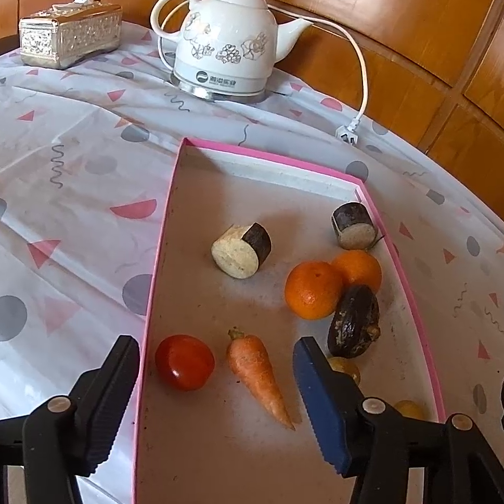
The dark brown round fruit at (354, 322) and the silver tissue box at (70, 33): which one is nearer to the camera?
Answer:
The dark brown round fruit
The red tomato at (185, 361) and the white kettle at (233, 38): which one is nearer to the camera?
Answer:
The red tomato
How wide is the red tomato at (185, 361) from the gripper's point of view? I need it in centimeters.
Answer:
3.0 centimeters
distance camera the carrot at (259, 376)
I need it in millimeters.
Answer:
159 millimeters
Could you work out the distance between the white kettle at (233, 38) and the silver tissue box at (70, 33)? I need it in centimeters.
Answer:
26.8 centimeters
